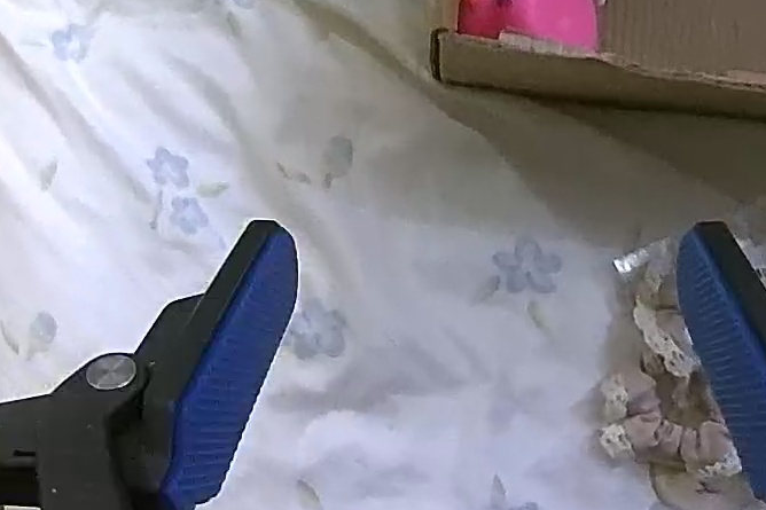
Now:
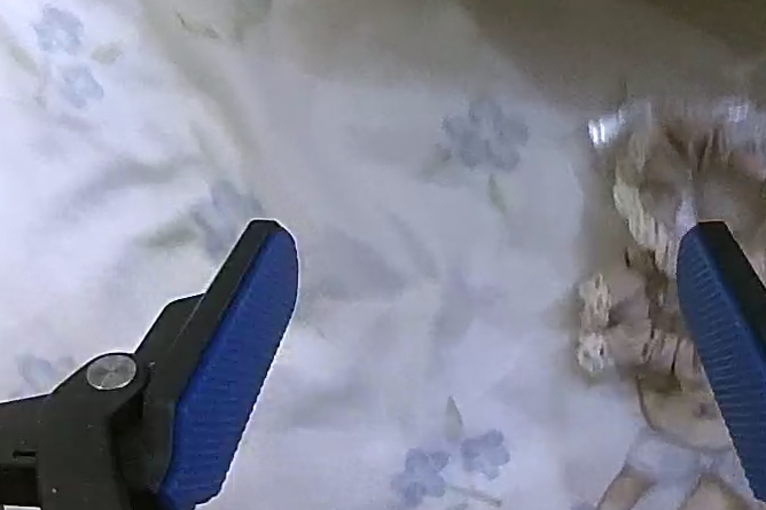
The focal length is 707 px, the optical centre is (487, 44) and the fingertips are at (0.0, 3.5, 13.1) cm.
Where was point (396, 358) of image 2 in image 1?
[452, 443]
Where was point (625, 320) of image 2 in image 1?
[640, 412]
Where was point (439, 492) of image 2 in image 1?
out of view
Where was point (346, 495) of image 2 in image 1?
out of view
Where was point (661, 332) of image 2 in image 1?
[669, 422]
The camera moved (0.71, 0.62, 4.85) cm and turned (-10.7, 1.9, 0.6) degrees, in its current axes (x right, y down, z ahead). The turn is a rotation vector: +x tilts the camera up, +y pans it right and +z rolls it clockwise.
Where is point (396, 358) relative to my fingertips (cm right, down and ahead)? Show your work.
In image 1: (452, 443)
Lens distortion: too large to triangulate
Estimated depth: about 17.2 cm
Right of the camera: about -2.4 cm
Down from the camera: about 8.3 cm
Offset = (right, down, depth) - fingertips = (-2.4, 8.3, 17.2) - (0.0, 3.5, 13.1) = (-2.4, 4.8, 4.1) cm
Between the fingers? no
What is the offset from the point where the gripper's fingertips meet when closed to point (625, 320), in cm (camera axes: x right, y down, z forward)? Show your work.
In image 1: (640, 412)
Lens distortion: too large to triangulate
Estimated depth: about 17.4 cm
Right of the camera: about 3.6 cm
Down from the camera: about 7.3 cm
Offset = (right, down, depth) - fingertips = (3.6, 7.3, 17.4) - (0.0, 3.5, 13.1) = (3.6, 3.8, 4.3) cm
Between the fingers? no
